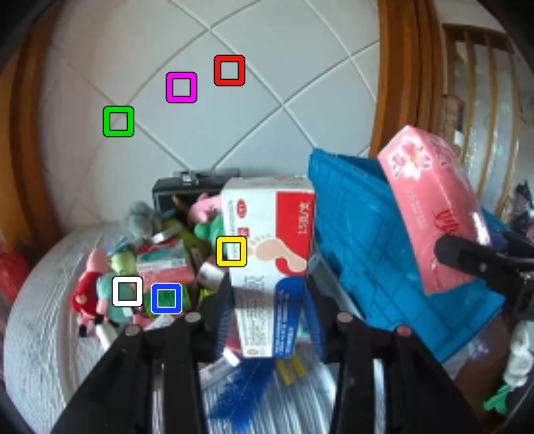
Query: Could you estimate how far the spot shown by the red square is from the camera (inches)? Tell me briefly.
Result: Maybe 20.7 in.
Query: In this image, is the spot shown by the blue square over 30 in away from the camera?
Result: no
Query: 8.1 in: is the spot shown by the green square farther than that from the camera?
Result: yes
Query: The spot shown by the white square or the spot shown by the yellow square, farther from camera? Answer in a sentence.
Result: The farther one is the spot shown by the white square.
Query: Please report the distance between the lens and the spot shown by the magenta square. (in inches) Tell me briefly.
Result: 20.0 in, roughly.
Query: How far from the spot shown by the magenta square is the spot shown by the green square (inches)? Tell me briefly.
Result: About 9.4 in, straight-line.
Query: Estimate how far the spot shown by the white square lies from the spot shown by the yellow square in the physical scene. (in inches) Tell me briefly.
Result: approx 13.7 in
